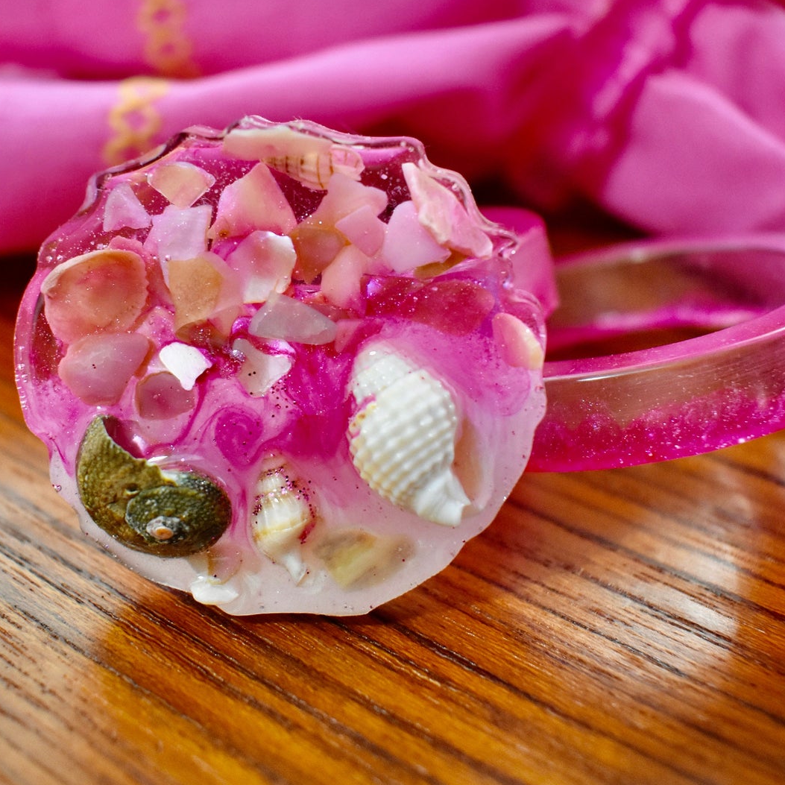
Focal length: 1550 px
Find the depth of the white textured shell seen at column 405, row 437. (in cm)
14.2

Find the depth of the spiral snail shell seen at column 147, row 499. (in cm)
14.5

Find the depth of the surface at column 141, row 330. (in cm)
15.0

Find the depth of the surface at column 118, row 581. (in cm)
16.0

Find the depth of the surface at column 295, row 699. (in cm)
14.4

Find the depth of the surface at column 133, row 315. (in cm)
14.8

